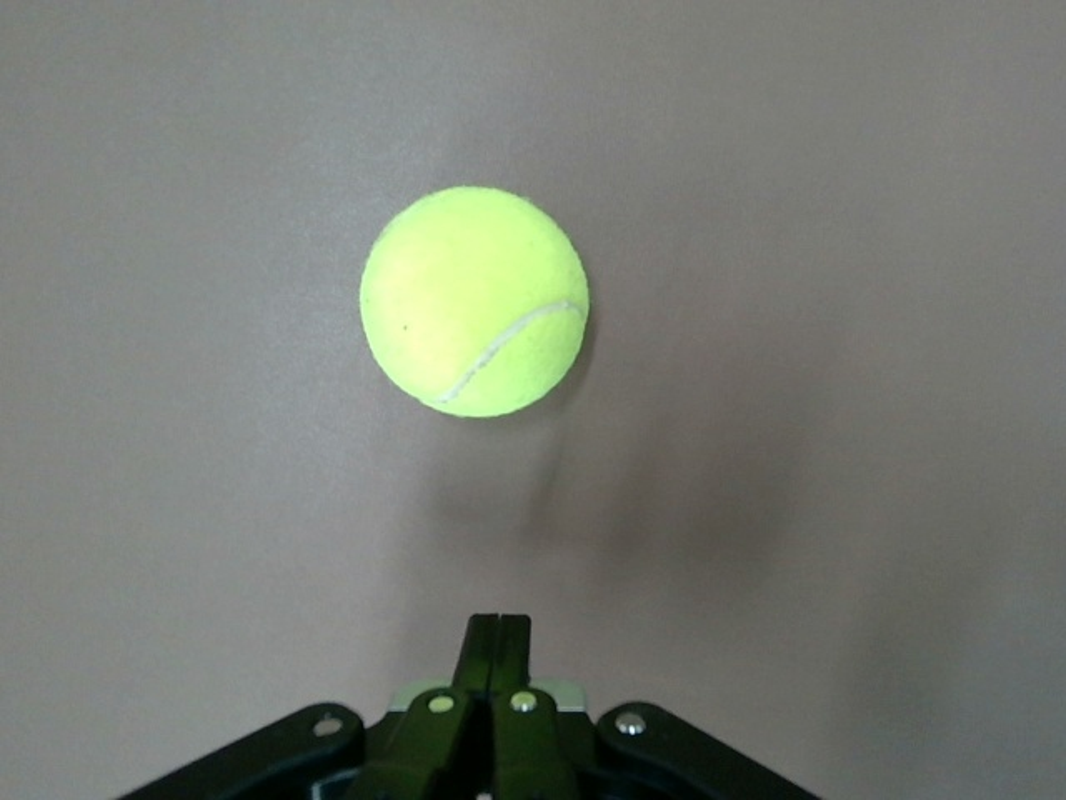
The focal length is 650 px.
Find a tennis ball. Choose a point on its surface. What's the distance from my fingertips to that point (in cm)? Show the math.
Where the fingertips would meet: at (497, 651), depth ≈ 16.4 cm
Tennis ball: at (475, 287), depth ≈ 16.2 cm
Forward = object depth − fingertip depth = 16.2 − 16.4 = -0.2 cm
Right of the fingertips ≈ -0.5 cm
Down from the fingertips ≈ -9.2 cm
Straight-line distance = √(forward² + right² + down²) = √((-0.2)² + (-0.5)² + (-9.2)²) = 9.2 cm
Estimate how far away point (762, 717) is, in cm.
24.6
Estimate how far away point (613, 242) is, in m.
0.219
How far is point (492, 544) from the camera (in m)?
0.230
